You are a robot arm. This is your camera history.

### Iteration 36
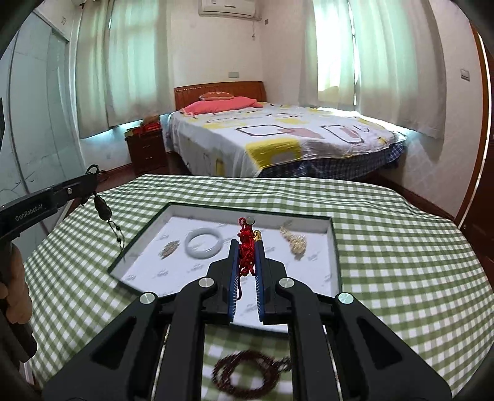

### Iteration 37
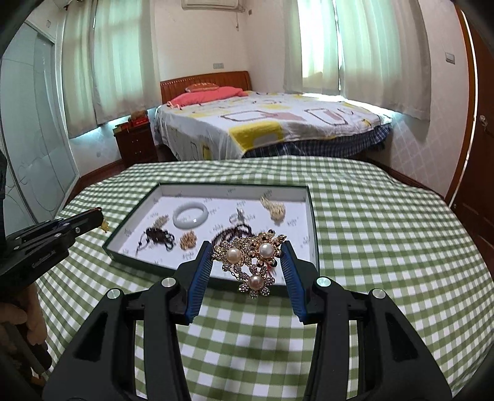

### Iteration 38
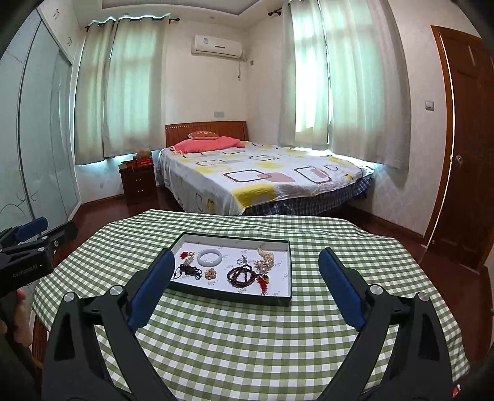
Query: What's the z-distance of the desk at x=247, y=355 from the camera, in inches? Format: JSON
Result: {"estimate_in": 9.7}
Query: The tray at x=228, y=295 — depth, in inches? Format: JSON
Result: {"estimate_in": 14.0}
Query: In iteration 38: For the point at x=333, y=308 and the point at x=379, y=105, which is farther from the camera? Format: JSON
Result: {"estimate": "point at x=379, y=105"}
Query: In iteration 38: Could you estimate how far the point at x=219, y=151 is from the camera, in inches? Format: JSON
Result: {"estimate_in": 86.3}
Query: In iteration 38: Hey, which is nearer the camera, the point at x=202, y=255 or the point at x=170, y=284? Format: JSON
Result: {"estimate": "point at x=170, y=284"}
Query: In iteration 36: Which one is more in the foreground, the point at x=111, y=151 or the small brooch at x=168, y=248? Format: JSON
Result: {"estimate": "small brooch at x=168, y=248"}
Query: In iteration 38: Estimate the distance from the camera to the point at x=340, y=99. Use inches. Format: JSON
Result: {"estimate_in": 60.4}
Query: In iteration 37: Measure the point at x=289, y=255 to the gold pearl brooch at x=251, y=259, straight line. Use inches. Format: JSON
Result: {"estimate_in": 1.0}
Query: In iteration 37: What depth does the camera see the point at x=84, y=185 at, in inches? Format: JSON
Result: {"estimate_in": 70.1}
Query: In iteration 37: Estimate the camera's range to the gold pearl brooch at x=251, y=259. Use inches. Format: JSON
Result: {"estimate_in": 4.6}
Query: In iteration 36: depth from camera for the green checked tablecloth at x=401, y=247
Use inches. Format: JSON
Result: {"estimate_in": 10.5}
